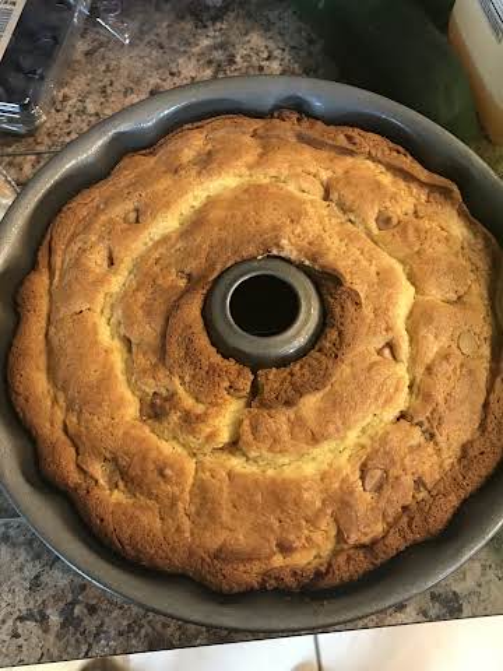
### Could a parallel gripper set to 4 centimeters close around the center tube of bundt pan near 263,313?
No

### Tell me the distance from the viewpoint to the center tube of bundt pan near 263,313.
633 millimeters

